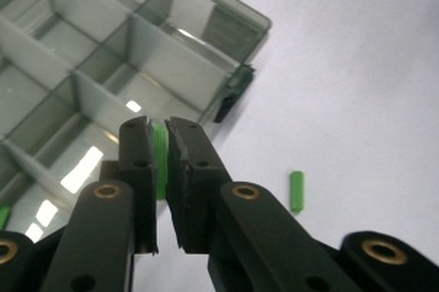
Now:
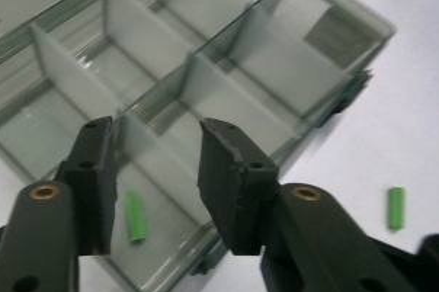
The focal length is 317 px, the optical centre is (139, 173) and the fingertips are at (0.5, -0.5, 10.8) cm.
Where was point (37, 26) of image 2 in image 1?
out of view
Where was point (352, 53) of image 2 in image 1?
[244, 46]
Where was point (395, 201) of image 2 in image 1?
[296, 184]
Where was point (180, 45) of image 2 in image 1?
[61, 65]
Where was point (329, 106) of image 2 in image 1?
[219, 103]
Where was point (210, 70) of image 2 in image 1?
[91, 85]
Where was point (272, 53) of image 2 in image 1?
[163, 56]
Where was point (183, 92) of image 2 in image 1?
[80, 105]
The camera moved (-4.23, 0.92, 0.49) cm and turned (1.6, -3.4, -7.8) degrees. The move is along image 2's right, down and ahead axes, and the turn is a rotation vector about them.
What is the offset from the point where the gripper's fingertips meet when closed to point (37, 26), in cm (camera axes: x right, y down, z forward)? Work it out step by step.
Match in image 1: out of view, so can't triangulate
Depth ≈ 14.7 cm
Right of the camera = (x - centre x) * depth / focal length = (37 - 139) * 14.7 / 317 = -4.7 cm
Down from the camera = (y - centre y) * depth / focal length = (26 - 173) * 14.7 / 317 = -6.8 cm
Offset = (right, down, depth) - fingertips = (-4.7, -6.8, 14.7) - (0.5, -0.5, 10.8) = (-5.2, -6.3, 3.9) cm
Between the fingers? no
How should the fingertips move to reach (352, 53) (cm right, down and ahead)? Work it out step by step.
Match in image 1: (244, 46)
Lens distortion: small
Corrected for the turn = (244, 46) rotated by (-1.6, 3.4, 7.8) degrees = (280, 70)
Parallax in x = 280 - 352 = -72 px
Pixels from centre = 280 - 139 = 141 px
Depth = (focal length * move right - pixels from centre * move ahead) / parallax = (317 * (-4.23) - 141 * 0.49) / (-72) = (-1340.91 - 69.09) / (-72) = -1410 / (-72) = 19.6 cm
Right of the camera ≈ 13.3 cm
Down from the camera ≈ -7.5 cm
Offset = (right, down, depth) - fingertips = (13.3, -7.5, 19.6) - (0.5, -0.5, 10.8) = (12.8, -7.0, 8.8) cm
Between the fingers? no
